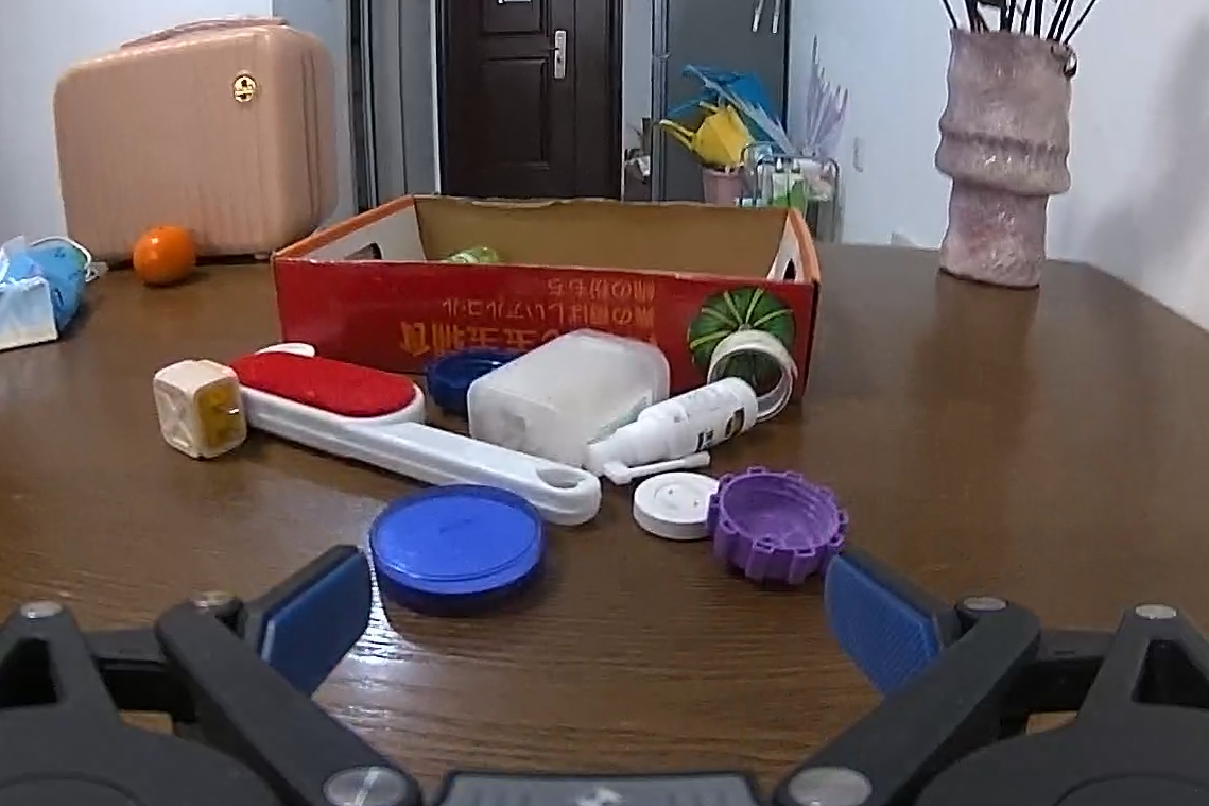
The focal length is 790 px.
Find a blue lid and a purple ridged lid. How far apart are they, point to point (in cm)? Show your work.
Blue lid: at (443, 542), depth: about 28.3 cm
Purple ridged lid: at (779, 527), depth: about 28.4 cm
Gap in the image plane: about 12.5 cm
Depth gap = 28.4 - 28.3 = 0.1 cm
Straight-line distance = sqrt(gap in the image plane^2 + depth gap^2) = sqrt(12.5^2 + 0.1^2) = 12.5 cm
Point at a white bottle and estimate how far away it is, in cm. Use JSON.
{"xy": [673, 431], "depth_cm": 35.5}
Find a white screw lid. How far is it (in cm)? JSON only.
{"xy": [673, 503], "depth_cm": 31.9}
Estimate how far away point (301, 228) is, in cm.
74.7
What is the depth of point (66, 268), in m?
0.576
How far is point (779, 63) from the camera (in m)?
3.000
